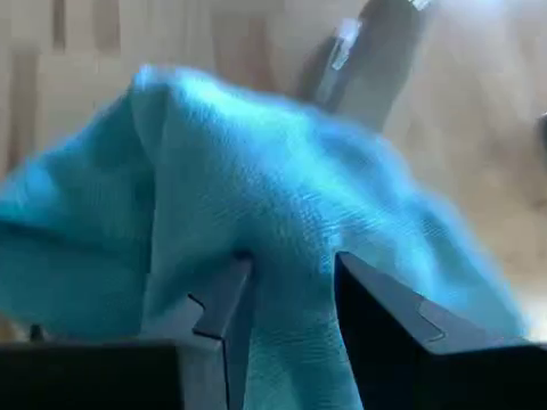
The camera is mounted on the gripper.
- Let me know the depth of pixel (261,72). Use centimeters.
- 19.6 cm
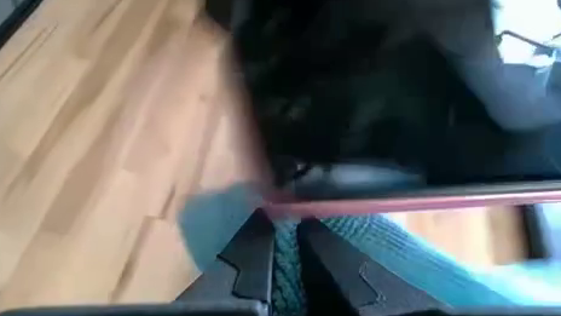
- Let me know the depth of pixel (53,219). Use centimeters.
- 37.4 cm
